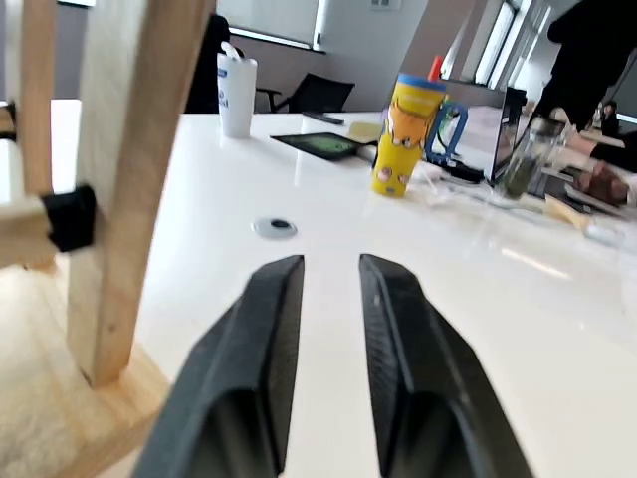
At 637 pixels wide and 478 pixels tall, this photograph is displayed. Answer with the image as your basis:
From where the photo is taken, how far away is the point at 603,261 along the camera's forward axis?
501 millimetres

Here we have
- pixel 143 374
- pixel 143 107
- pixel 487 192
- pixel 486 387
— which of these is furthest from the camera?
pixel 487 192

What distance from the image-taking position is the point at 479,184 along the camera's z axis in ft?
2.467

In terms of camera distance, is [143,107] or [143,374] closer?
[143,107]

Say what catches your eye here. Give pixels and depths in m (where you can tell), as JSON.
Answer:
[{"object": "stool leg", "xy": [128, 179]}, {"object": "black fitting", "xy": [71, 217], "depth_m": 0.095}]

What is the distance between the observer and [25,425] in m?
0.122

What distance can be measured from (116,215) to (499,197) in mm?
766

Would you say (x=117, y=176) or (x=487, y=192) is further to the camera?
(x=487, y=192)

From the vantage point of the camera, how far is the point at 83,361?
133 mm

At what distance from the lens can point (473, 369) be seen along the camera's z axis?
0.059m

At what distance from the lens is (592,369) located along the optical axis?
0.283 metres

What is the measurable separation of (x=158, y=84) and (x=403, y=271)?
3.33 inches

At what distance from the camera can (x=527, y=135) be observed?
64.6cm

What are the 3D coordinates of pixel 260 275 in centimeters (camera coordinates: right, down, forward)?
(-1.7, 0.6, 8.1)

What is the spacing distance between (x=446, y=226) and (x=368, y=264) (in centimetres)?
46.7

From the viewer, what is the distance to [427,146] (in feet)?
1.773

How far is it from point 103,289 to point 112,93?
64 mm

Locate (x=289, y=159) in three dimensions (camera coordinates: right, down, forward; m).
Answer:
(-0.077, -0.208, 0.670)
